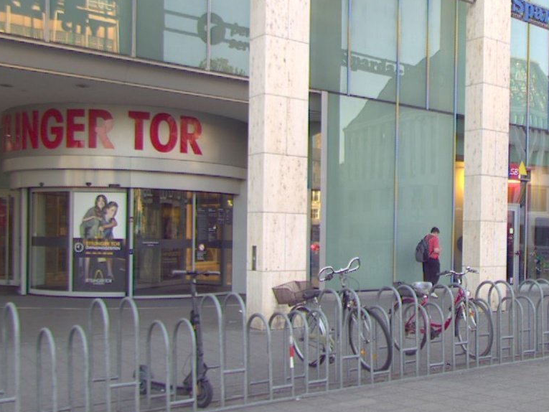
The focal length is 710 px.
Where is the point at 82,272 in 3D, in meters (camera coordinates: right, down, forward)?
(-4.18, 1.45, 16.63)

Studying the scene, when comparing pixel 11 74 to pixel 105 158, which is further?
pixel 105 158

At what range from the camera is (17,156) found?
17132 millimetres

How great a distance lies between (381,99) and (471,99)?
2936 mm

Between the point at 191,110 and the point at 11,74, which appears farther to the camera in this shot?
the point at 191,110

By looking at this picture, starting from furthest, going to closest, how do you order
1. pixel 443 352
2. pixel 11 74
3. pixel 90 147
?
pixel 90 147 > pixel 11 74 > pixel 443 352

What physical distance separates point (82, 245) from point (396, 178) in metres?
7.34

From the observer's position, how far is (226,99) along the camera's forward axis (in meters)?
15.8

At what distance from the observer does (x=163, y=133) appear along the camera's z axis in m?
16.4

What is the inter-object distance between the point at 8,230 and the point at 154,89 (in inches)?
311

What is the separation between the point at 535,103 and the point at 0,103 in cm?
1386

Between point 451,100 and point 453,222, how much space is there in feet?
9.95

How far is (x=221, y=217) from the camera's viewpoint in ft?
58.2

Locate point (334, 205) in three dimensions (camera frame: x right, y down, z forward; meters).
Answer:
(1.39, -0.01, 16.25)

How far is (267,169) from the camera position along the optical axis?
38.0ft

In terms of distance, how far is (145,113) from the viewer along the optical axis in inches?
643

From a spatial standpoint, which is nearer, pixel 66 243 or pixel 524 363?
pixel 524 363

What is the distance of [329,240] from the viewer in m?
16.1

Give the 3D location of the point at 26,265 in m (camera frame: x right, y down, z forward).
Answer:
(-5.63, 1.36, 17.50)

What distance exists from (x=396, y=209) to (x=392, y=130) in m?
1.86

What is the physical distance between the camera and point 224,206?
1800cm

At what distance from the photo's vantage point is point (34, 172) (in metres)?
17.0

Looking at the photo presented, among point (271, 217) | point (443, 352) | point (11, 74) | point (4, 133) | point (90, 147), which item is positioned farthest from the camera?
point (4, 133)
